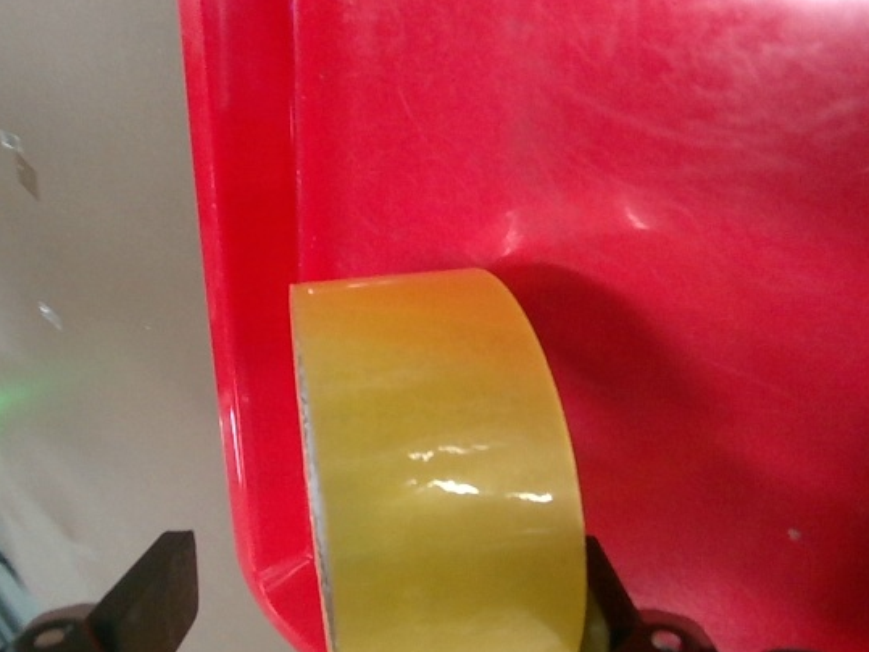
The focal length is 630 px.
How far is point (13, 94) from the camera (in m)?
0.380
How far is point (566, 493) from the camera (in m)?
0.118
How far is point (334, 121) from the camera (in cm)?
21.2
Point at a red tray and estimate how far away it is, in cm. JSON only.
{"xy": [676, 133], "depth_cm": 14.3}
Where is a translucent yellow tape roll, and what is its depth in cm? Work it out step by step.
Location: (450, 533)
Edges: (312, 504), (575, 475)
Size in pixels = sqrt((575 - 312)**2 + (504 - 475)**2) = 265 px
Actual size ~ 5.0 cm
Depth = focal length * actual size / size in pixels = 630 * 5.0 / 265 = 11.9 cm
